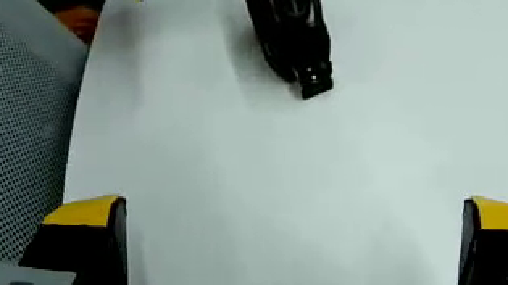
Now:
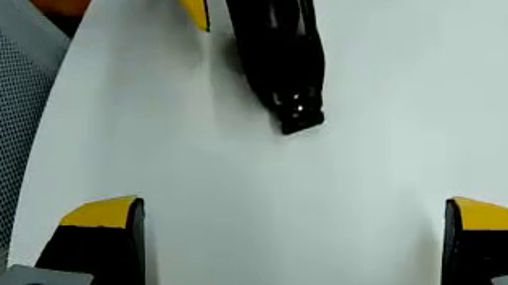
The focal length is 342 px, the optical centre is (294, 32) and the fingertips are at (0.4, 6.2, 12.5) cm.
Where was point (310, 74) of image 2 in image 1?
[319, 53]
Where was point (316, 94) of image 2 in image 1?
[326, 66]
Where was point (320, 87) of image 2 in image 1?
[328, 61]
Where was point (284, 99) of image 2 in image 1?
[300, 71]
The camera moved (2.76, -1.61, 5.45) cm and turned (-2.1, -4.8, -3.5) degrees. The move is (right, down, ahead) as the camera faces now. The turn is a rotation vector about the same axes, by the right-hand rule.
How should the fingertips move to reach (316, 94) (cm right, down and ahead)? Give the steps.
In image 1: (326, 66)
Lens distortion: small
With the camera's turn undone = (326, 66) rotated by (2.1, 4.8, 3.5) degrees = (353, 56)
Shift in y = 56 − 94 = -38 px
Pixels from centre = 56 − 32 = 24 px
Depth = (focal length × move down − pixels from centre × move ahead) / shift = (342 × (-1.61) − 24 × 5.45) / (-38) = (-550.62 − 130.8) / (-38) = -681.42 / (-38) = 17.9 cm
Right of the camera = (x − centre x) × depth / focal length = (316 − 294) × 17.9 / 342 = 1.2 cm
Down from the camera = (y − centre y) × depth / focal length = (94 − 32) × 17.9 / 342 = 3.2 cm
From the fingertips = (right, down, depth) − fingertips = (1.2, 3.2, 17.9) − (0.4, 6.2, 12.5) = (0.8, -3.0, 5.4) cm
If I closed now, would that point be between the fingertips? no
